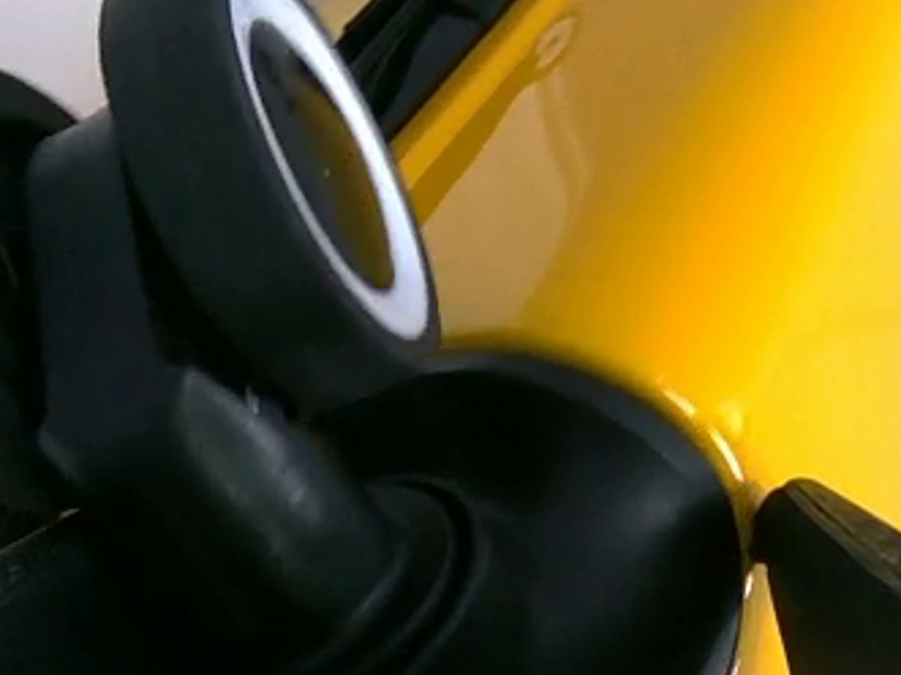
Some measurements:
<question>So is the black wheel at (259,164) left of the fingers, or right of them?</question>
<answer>left</answer>
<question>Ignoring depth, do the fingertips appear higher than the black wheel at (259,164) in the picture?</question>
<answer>no</answer>
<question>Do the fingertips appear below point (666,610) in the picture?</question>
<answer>no</answer>
